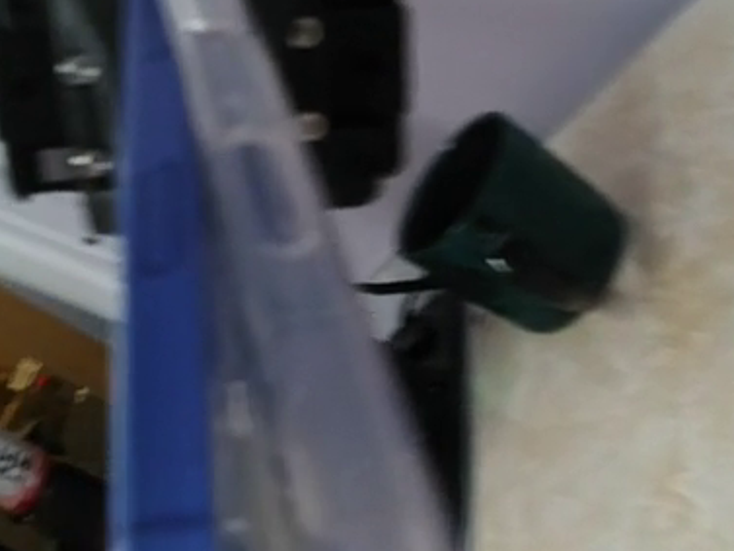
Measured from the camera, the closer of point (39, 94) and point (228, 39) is point (228, 39).
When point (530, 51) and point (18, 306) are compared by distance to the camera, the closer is point (530, 51).
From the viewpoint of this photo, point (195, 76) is 0.11 metres away.
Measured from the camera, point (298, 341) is 0.09 metres away.
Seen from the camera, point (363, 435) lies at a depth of 0.08 metres.
